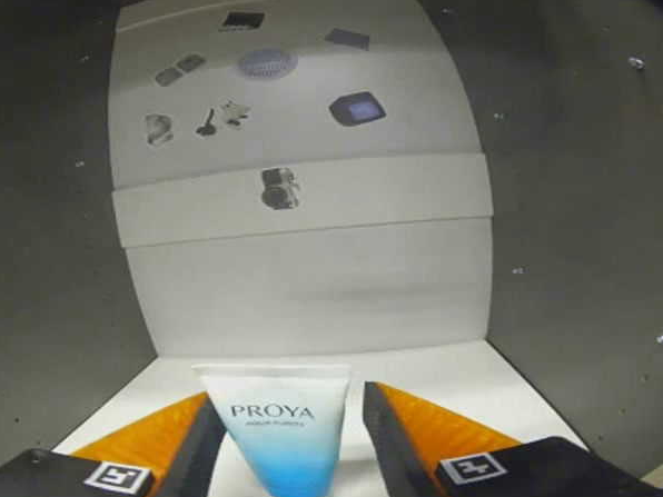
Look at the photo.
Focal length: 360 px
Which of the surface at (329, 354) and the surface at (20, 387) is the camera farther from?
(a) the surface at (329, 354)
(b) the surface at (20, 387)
(a)
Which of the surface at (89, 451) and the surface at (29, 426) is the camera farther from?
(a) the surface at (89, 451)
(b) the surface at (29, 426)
(b)
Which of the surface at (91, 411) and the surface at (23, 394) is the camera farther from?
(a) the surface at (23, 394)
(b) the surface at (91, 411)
(b)
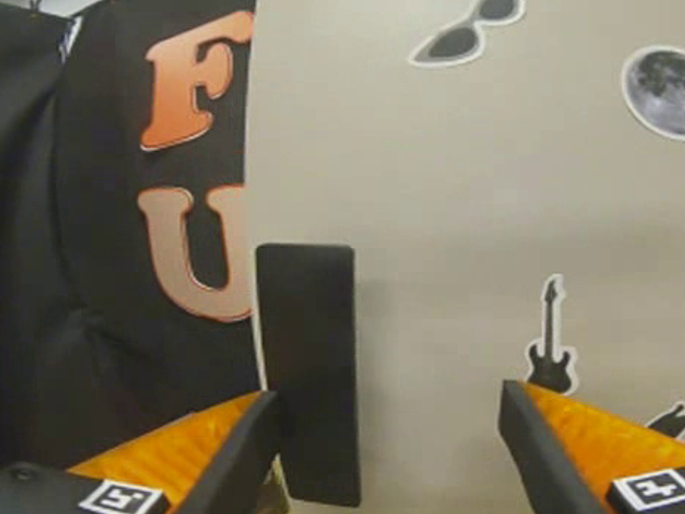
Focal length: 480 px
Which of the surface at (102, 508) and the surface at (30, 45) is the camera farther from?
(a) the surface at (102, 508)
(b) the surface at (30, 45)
(b)
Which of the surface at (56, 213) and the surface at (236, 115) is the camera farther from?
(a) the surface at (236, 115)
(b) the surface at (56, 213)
(b)
